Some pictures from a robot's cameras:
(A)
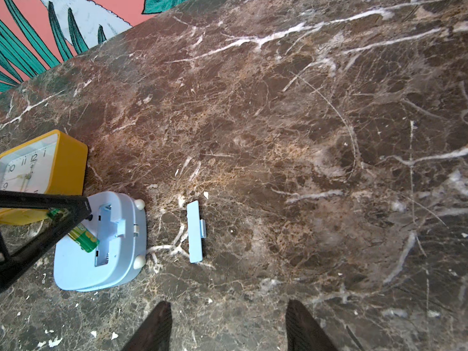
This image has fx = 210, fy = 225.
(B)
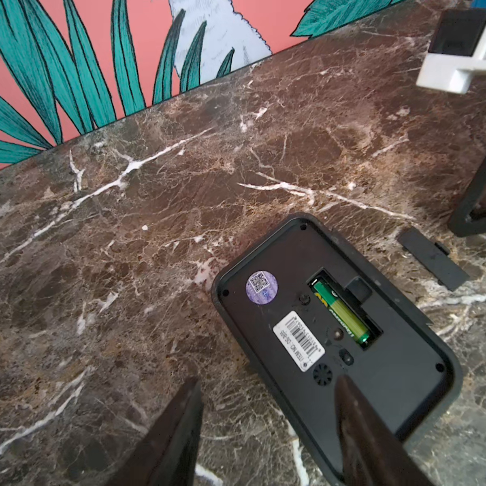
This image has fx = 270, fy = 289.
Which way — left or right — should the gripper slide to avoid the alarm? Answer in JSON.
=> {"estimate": "left"}
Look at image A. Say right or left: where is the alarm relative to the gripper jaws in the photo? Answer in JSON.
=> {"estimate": "left"}
